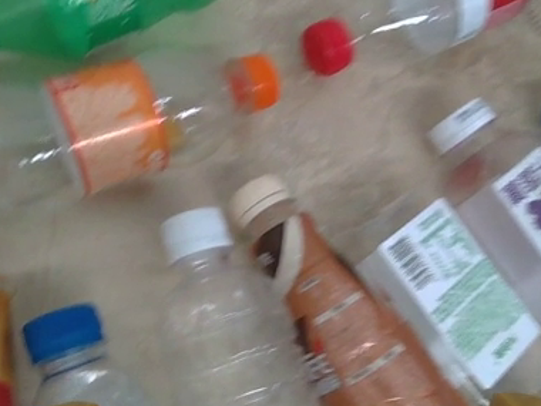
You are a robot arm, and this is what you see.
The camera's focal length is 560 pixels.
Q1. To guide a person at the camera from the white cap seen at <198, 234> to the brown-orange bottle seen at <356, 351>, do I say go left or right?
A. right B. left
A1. A

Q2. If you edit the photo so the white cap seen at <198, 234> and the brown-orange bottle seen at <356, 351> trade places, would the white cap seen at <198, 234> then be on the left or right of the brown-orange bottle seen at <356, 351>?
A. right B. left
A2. A

